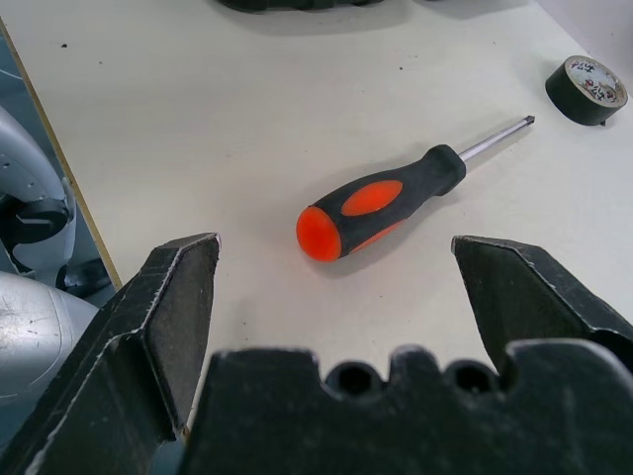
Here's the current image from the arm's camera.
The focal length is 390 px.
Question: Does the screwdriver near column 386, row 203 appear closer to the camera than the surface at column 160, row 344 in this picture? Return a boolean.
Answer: False

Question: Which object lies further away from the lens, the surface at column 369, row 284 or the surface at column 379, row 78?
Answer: The farther one is the surface at column 379, row 78.

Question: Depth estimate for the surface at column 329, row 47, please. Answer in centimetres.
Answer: 22.8cm.

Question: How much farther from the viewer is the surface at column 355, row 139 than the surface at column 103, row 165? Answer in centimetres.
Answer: About 5.0cm.

